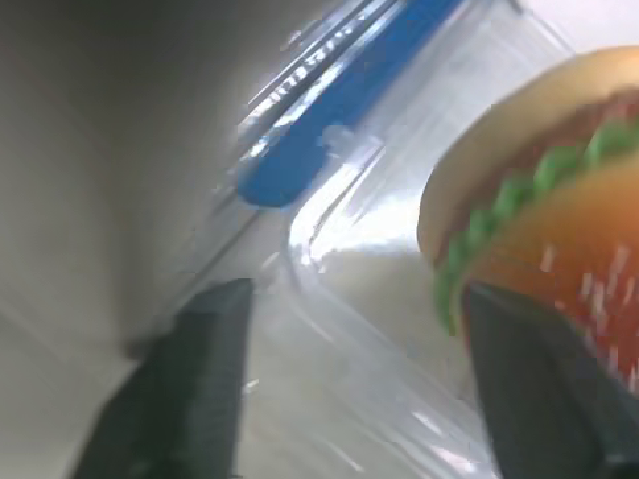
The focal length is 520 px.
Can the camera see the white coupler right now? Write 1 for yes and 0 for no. 0
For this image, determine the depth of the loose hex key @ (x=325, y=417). Not in view.
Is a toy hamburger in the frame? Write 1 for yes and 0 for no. 1
